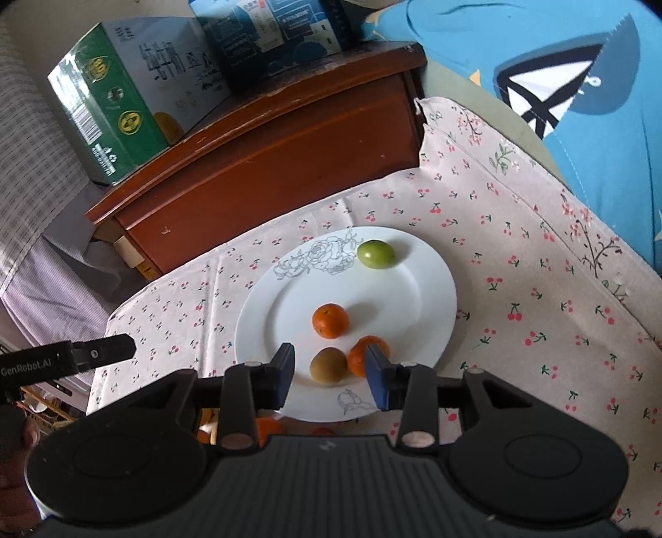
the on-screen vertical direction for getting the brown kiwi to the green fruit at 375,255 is up
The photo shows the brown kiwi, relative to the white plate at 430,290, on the left.
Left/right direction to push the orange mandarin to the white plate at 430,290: right.
